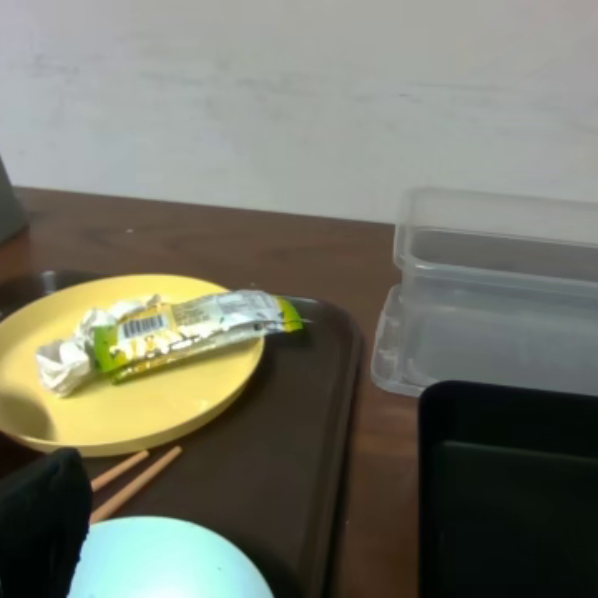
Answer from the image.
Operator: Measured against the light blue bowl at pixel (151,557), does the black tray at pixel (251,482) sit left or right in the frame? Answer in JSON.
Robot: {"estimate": "right"}
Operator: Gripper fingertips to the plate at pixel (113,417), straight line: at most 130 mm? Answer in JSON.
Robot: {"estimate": false}
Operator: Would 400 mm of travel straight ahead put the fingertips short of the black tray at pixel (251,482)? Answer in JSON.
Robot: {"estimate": false}
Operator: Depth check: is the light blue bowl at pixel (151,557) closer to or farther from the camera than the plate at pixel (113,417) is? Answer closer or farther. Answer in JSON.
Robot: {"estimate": "closer"}
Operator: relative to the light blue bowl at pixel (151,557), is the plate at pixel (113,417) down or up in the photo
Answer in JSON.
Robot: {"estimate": "up"}
